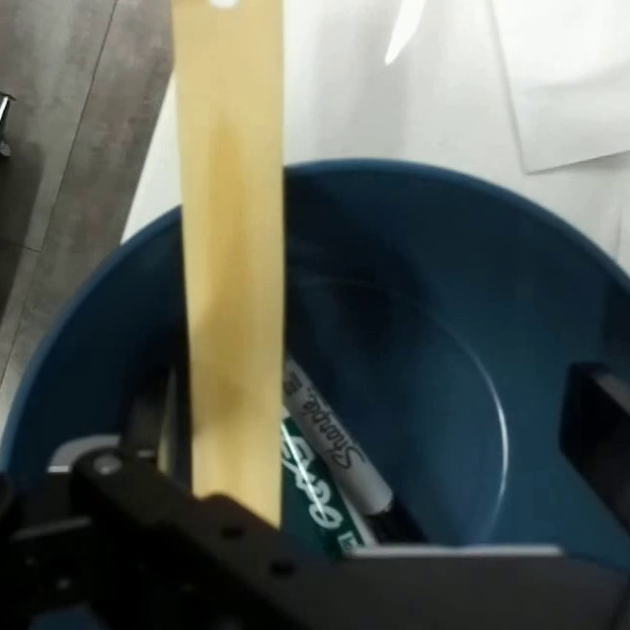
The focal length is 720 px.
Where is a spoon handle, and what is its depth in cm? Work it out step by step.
Pixel: (234, 232)
Endpoints: (182, 232), (283, 229)
Size in pixels = √((283 − 182)² + (232 − 229)²) = 101 px
Real size ≈ 2.2 cm
Depth = focal length × real size ÷ size in pixels = 720 × 2.2 ÷ 101 = 15.7 cm
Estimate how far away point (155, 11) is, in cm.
103.5
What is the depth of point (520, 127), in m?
0.231
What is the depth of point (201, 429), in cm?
16.2
